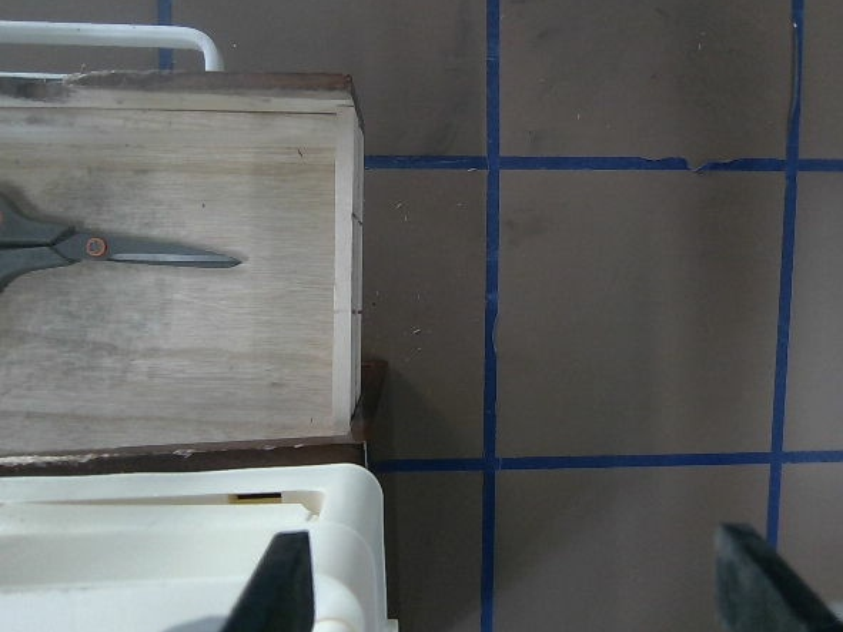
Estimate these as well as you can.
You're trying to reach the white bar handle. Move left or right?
left
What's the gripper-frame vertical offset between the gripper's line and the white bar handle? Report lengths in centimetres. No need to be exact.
up 18
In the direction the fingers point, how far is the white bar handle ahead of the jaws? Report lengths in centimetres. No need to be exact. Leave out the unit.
21
